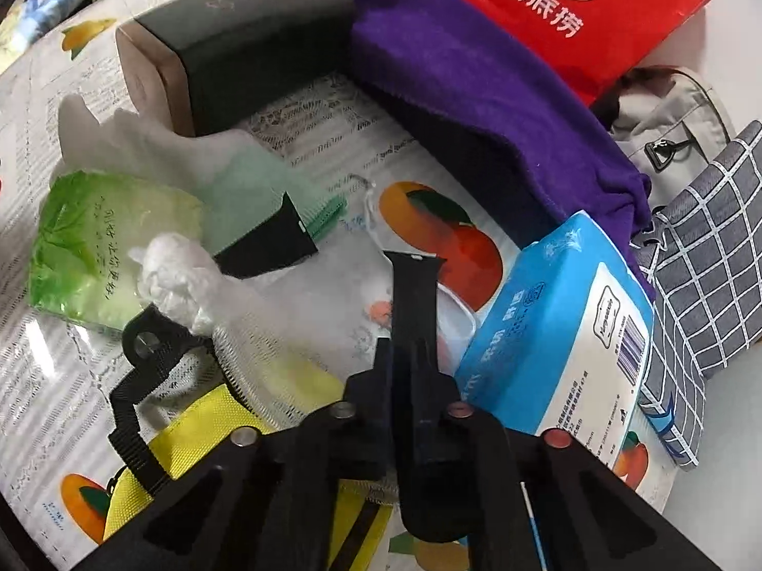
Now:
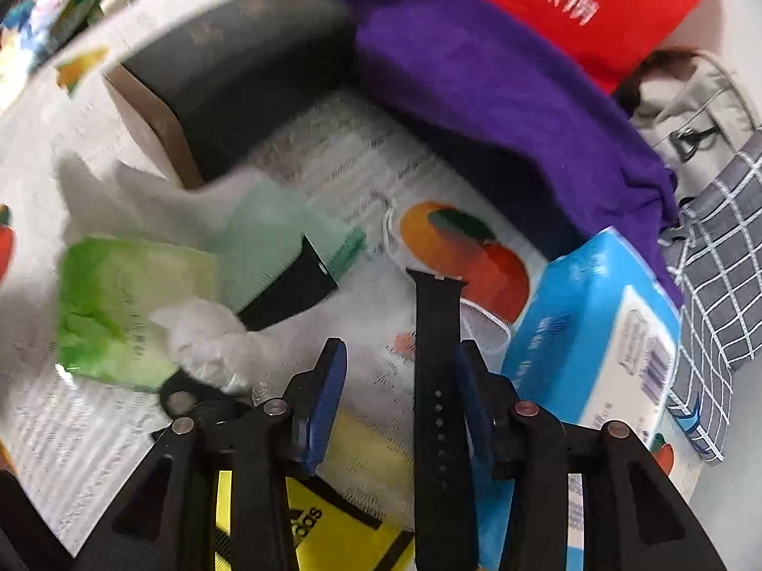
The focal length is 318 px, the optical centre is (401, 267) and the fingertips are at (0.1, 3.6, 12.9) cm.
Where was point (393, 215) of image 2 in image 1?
[372, 194]
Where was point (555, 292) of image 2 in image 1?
[527, 272]
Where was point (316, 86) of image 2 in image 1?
[312, 66]
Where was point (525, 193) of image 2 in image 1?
[501, 181]
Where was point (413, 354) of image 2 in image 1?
[390, 322]
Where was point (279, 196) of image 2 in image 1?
[266, 159]
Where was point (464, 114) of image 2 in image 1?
[448, 104]
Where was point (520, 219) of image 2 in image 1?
[495, 205]
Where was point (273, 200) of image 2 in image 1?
[260, 160]
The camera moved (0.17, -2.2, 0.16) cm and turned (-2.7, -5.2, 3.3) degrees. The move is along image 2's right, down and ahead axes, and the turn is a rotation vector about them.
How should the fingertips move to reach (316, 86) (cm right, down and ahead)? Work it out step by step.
Same point in image 1: (312, 66)
Lens distortion: too large to triangulate
Depth by eye ≈ 15.2 cm
Right of the camera ≈ -4.7 cm
Down from the camera ≈ -10.1 cm
From the fingertips = (right, down, depth) - fingertips = (-4.7, -10.1, 15.2) - (0.1, 3.6, 12.9) = (-4.8, -13.7, 2.3) cm
Between the fingers? no
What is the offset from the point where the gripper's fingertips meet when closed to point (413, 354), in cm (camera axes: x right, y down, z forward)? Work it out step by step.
Same point in image 1: (390, 322)
Lens distortion: small
With the camera's turn undone = (390, 322) rotated by (2.7, 5.2, -3.3) degrees = (422, 306)
Disparity in y = 306 - 354 = -48 px
Pixels from centre = 306 - 267 = 39 px
Depth = (focal length × move down - pixels from centre × move ahead) / disparity = (318 × (-2.2) - 39 × 0.16) / (-48) = (-699.6 - 6.24) / (-48) = -705.84 / (-48) = 14.7 cm
Right of the camera = (x - centre x) × depth / focal length = (413 - 401) × 14.7 / 318 = 0.6 cm
Down from the camera = (y - centre y) × depth / focal length = (354 - 267) × 14.7 / 318 = 4.0 cm
From the fingertips = (right, down, depth) - fingertips = (0.6, 4.0, 14.7) - (0.1, 3.6, 12.9) = (0.5, 0.4, 1.8) cm
Between the fingers? no
